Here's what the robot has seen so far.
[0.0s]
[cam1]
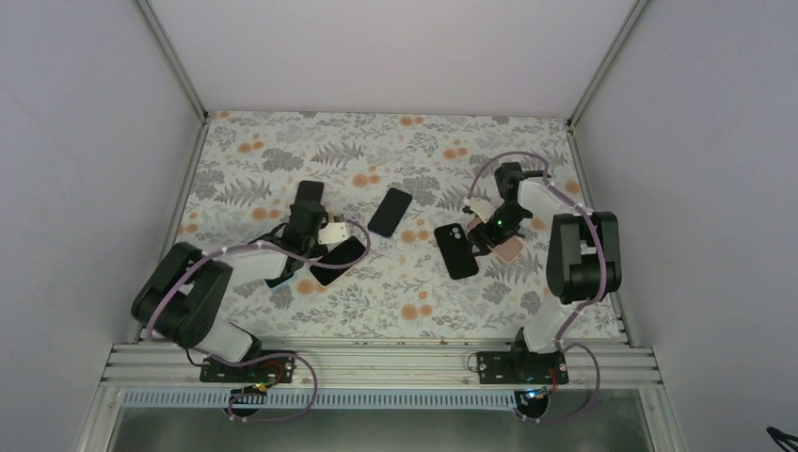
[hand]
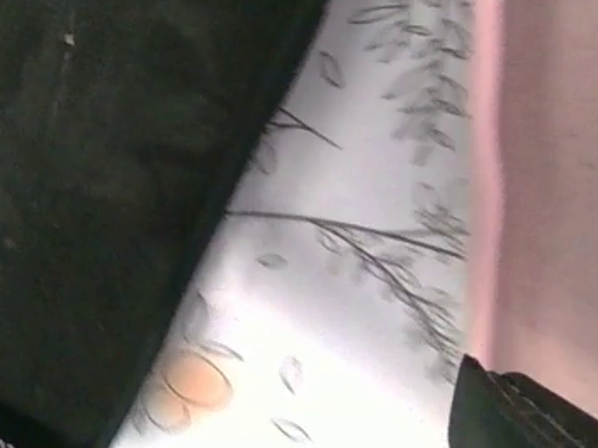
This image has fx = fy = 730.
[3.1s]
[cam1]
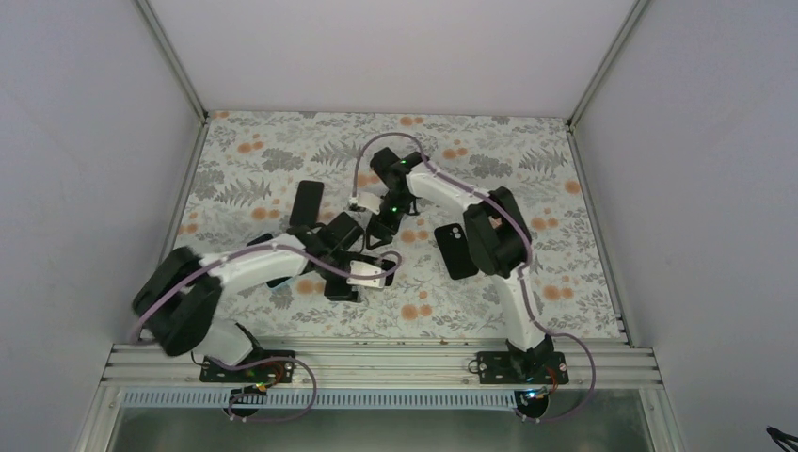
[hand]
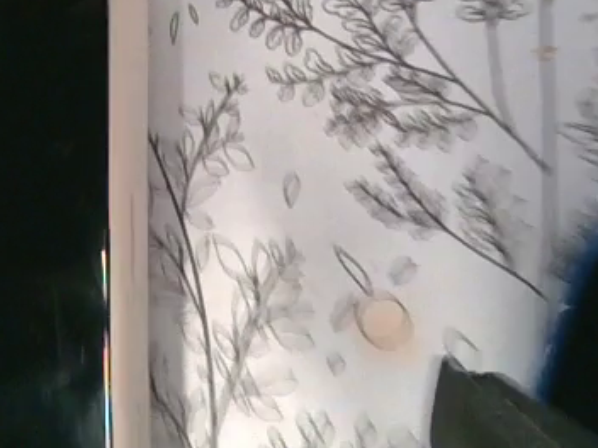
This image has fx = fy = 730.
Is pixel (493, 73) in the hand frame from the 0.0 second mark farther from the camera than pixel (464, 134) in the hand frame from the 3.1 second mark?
no

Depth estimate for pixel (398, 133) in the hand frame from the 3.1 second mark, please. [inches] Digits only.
5.0

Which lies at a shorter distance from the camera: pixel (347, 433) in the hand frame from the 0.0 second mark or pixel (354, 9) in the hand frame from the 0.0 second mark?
pixel (354, 9) in the hand frame from the 0.0 second mark

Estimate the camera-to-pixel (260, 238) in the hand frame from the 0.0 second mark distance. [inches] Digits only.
4.8

